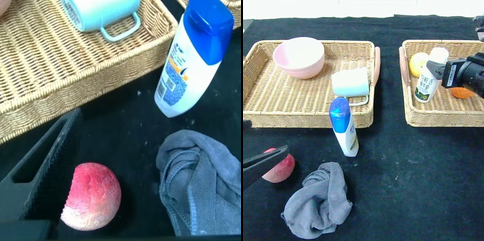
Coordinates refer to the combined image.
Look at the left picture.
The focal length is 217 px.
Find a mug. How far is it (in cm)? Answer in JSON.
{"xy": [102, 13], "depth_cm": 30.7}
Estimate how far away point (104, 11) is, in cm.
30.7
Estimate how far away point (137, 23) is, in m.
0.35
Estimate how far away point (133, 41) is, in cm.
35.6
